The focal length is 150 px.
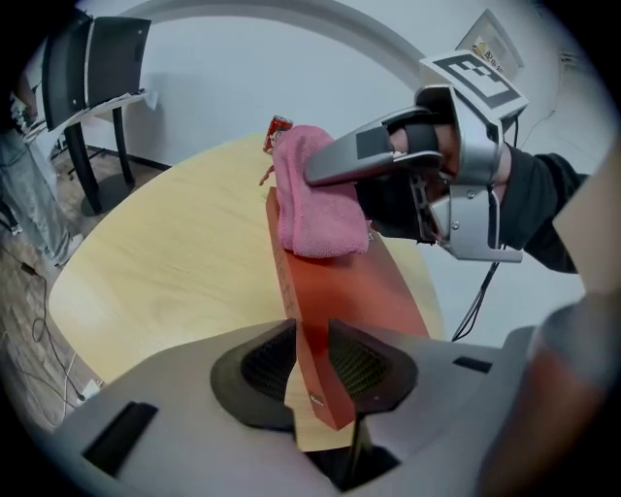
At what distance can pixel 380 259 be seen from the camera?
18.9 centimetres

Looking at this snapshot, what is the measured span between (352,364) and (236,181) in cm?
26.3

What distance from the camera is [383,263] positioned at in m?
0.19

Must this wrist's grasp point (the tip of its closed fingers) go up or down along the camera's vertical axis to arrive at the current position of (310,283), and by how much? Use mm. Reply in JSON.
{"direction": "up", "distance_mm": 21}

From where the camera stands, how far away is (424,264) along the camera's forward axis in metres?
0.34

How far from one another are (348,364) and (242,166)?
0.31 metres

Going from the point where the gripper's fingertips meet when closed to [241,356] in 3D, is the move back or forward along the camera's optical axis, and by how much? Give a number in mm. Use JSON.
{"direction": "back", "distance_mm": 56}

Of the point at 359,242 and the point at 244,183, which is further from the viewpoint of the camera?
the point at 244,183

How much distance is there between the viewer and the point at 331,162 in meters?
0.10

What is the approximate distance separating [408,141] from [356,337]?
0.416 feet

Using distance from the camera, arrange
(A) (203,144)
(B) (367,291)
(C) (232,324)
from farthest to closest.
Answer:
(A) (203,144) → (B) (367,291) → (C) (232,324)

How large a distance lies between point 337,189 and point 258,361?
133mm

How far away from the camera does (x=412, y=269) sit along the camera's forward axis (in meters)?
0.29

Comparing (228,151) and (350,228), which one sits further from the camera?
(228,151)

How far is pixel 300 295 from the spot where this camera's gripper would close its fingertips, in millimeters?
23

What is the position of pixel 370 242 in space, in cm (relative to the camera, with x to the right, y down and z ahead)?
(8.3, -0.6, 20.1)

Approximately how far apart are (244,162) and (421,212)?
297 mm

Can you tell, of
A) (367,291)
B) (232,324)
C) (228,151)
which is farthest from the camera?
(228,151)

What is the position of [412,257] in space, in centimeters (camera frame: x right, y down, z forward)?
(25.4, 2.9, 32.6)

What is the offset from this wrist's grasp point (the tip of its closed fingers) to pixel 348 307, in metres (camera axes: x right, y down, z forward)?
(0.025, 0.001, 0.013)

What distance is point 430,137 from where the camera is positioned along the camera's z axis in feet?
0.20

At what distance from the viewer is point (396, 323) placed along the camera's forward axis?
0.13 metres

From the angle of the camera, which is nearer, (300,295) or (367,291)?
(300,295)

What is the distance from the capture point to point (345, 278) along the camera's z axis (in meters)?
0.14

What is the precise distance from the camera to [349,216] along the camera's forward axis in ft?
0.39

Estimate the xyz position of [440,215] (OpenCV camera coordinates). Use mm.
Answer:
(84, -20, 77)
